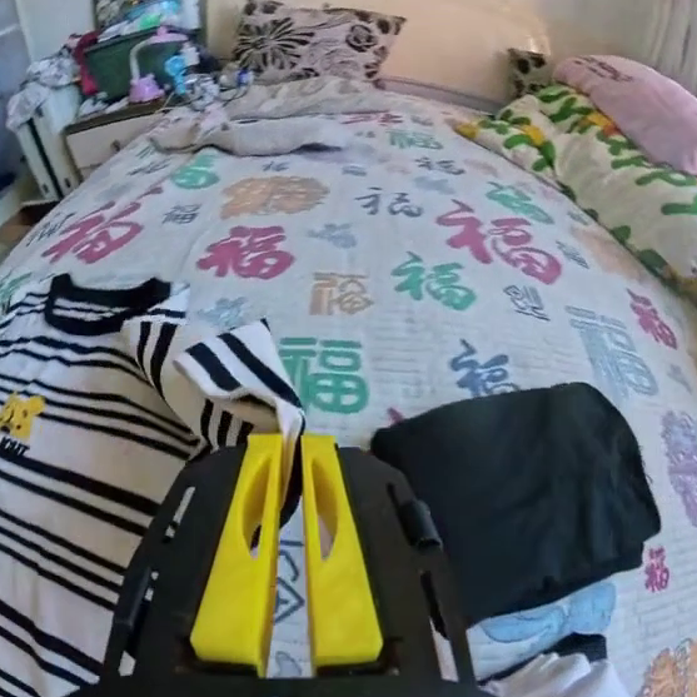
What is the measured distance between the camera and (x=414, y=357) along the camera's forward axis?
0.360 m

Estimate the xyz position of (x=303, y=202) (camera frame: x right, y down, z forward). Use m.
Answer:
(-0.067, -0.244, 0.571)

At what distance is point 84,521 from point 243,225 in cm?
44.4

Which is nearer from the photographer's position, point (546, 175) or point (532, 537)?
point (532, 537)

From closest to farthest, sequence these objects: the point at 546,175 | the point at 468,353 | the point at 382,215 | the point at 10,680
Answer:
1. the point at 10,680
2. the point at 468,353
3. the point at 382,215
4. the point at 546,175

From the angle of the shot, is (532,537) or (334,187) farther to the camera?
(334,187)

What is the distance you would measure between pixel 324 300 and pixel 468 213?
36.3cm

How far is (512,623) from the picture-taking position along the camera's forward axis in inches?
8.02

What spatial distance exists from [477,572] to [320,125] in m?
0.877

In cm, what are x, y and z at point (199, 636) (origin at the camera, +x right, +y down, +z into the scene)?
(-2.6, 5.1, 4.5)

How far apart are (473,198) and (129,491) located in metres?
0.723

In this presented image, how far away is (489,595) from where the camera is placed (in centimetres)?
17.7

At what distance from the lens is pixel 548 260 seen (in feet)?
1.777

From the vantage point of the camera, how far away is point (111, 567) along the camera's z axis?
7.73 inches

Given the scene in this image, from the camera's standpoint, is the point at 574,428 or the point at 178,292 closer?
the point at 574,428

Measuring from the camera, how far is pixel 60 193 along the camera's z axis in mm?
1354

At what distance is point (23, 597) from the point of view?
0.159 metres

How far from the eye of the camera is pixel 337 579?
0.200 ft

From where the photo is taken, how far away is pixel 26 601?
159 millimetres

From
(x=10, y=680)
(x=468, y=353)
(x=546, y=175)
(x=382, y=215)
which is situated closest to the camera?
(x=10, y=680)

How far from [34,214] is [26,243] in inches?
46.04

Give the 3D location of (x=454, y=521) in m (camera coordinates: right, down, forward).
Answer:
(0.074, 0.108, 0.209)

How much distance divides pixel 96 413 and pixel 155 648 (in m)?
0.321
